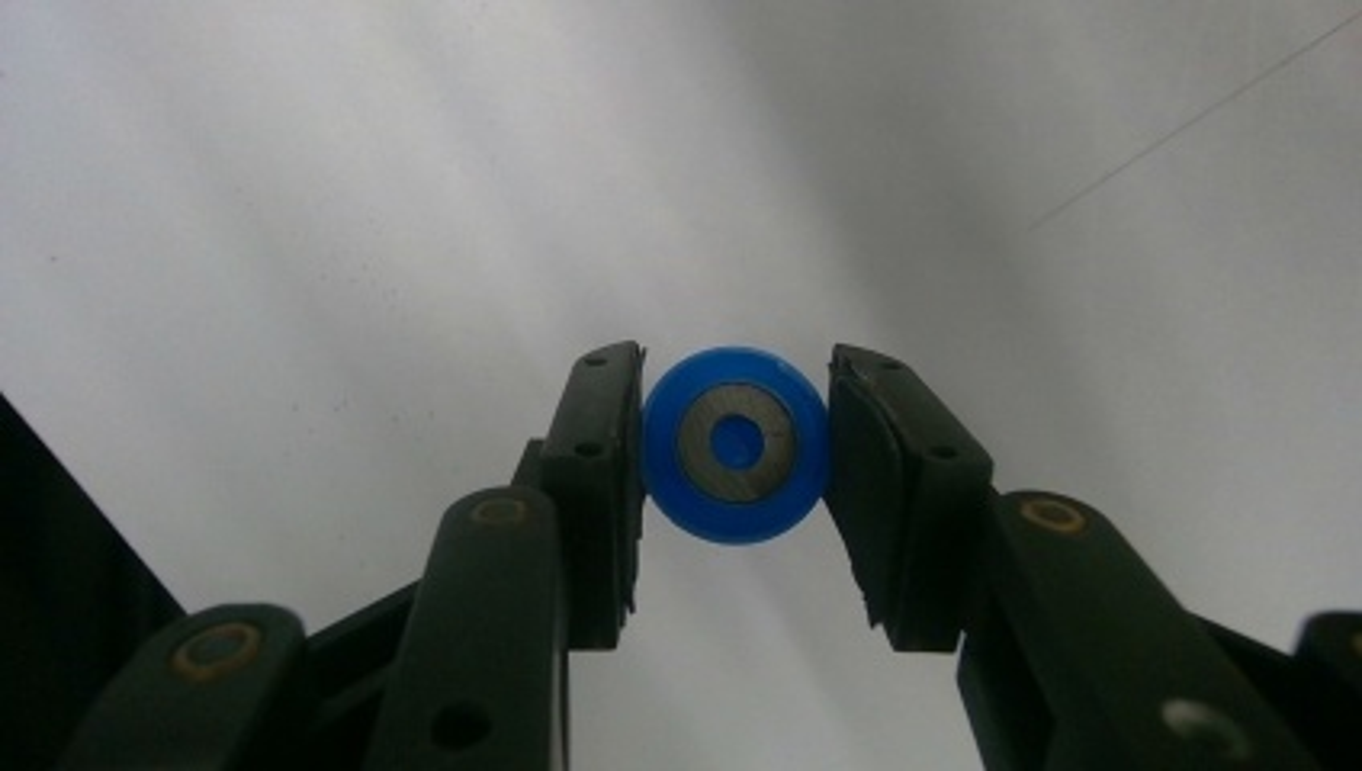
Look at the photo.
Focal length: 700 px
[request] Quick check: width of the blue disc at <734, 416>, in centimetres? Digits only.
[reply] 2.3
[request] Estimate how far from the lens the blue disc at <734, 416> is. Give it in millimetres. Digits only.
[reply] 89
